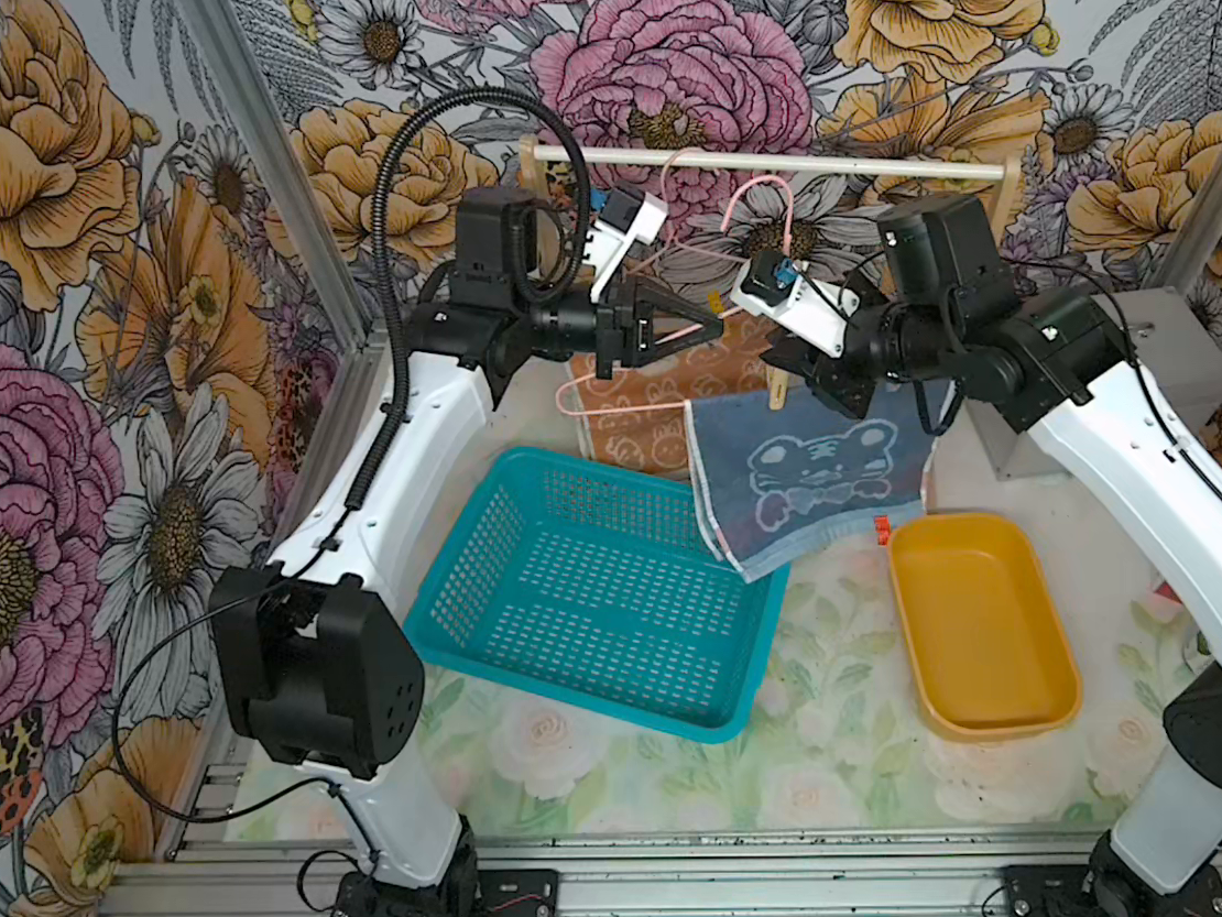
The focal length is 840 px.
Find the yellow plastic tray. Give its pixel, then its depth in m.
(984, 630), 0.915 m
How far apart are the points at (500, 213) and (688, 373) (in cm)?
39.1
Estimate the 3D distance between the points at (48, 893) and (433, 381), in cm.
58.2
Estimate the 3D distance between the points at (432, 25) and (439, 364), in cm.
54.9
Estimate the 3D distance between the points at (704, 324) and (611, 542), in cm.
39.7
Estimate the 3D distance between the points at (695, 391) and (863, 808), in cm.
47.5
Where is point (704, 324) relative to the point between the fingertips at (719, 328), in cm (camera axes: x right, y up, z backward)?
-1.3, 0.3, 0.7
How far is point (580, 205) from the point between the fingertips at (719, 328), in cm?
15.1
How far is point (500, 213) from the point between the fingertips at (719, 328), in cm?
19.8
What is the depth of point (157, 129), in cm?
84.2
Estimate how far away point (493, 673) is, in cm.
79.8
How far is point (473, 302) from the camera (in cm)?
64.1
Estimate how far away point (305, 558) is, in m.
0.472
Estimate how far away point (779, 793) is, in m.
0.825
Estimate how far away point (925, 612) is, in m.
0.937
